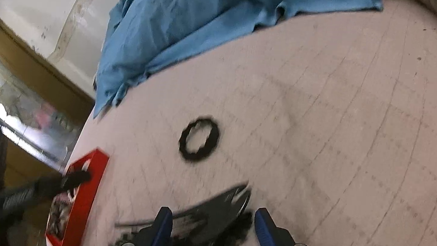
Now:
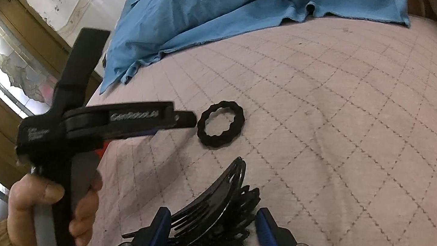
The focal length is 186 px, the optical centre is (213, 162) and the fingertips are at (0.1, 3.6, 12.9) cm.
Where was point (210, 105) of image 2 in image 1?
[188, 122]
